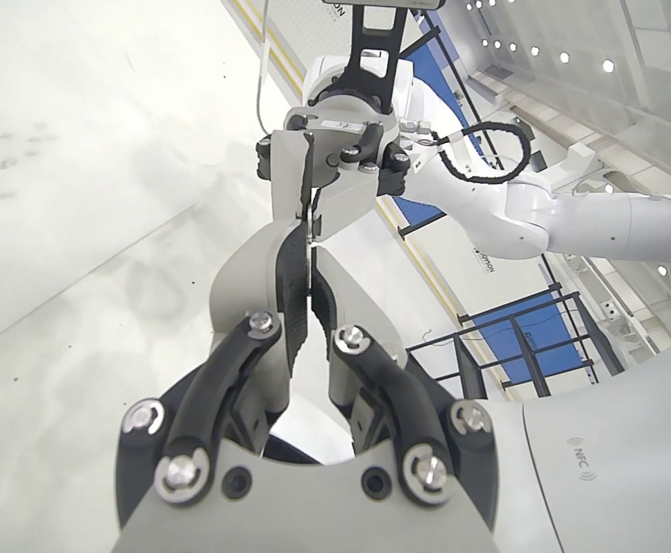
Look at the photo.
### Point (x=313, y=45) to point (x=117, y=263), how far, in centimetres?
They're about 316.9 cm apart.

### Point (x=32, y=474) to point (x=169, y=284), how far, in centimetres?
They're about 13.5 cm apart.

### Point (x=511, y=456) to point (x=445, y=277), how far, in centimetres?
They're about 407.2 cm apart.

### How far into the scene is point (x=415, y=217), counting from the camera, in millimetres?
Around 3741 mm.

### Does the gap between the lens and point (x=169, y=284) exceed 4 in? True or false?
True

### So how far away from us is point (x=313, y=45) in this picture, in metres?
Roughly 2.687 m from the viewpoint.

